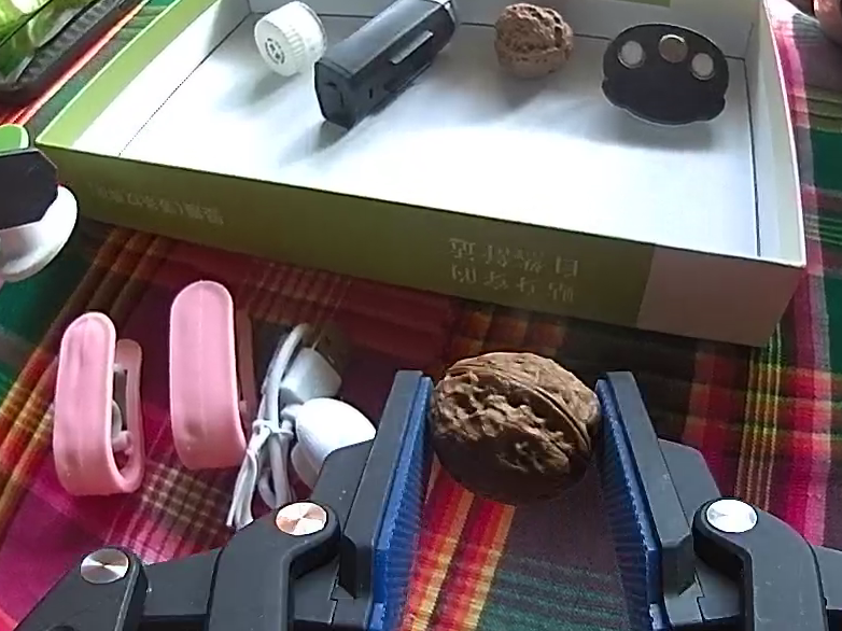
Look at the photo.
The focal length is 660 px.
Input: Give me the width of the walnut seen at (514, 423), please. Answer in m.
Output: 0.03 meters or so.
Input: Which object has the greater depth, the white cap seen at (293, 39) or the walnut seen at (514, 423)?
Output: The white cap is deeper.
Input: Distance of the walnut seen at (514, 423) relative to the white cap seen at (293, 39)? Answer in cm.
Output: Around 20 centimeters, point to point.
